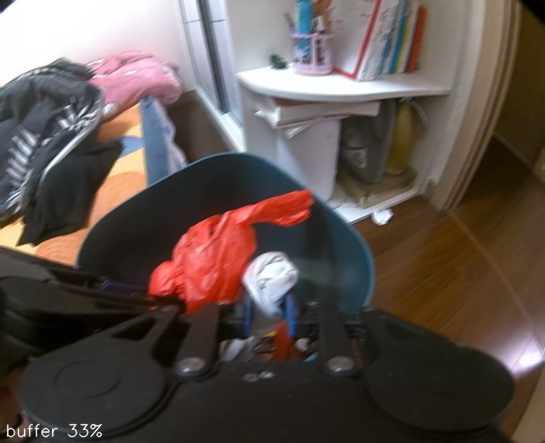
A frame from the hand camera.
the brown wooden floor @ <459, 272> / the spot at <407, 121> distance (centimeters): 49.2
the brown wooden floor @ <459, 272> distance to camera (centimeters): 62.3
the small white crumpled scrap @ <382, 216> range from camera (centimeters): 77.0
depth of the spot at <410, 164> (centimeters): 78.4
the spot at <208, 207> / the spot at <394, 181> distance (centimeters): 70.1
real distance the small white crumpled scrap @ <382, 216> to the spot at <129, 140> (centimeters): 74.4
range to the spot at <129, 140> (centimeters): 43.3
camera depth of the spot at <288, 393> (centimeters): 4.8
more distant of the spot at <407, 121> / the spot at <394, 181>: spot at <394, 181>
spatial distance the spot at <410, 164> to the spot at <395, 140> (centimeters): 17.5
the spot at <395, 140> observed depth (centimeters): 66.3
